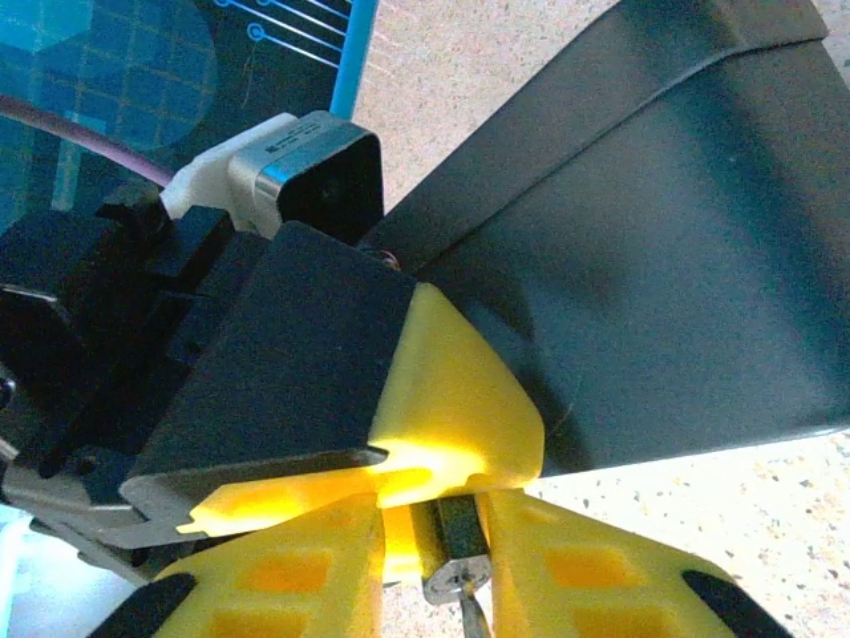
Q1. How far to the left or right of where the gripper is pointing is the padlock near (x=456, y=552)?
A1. right: 0.4 cm

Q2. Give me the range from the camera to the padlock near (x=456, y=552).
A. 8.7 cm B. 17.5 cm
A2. A. 8.7 cm

